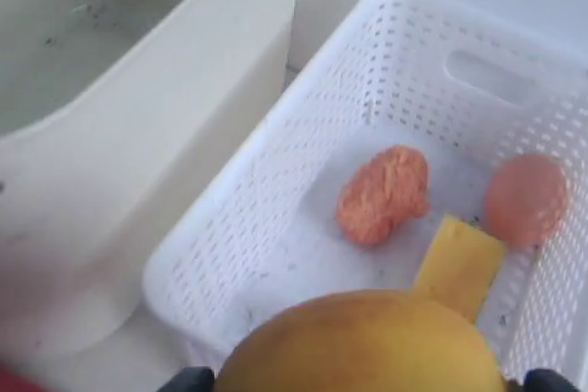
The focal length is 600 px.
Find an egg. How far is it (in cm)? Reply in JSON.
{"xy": [527, 195], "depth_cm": 31.1}
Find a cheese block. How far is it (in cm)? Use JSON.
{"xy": [463, 256], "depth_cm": 27.8}
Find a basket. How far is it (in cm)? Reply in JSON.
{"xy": [420, 71], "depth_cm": 33.7}
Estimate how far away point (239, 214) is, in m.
0.249
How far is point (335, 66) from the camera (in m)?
0.286
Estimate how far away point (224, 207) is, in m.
0.233
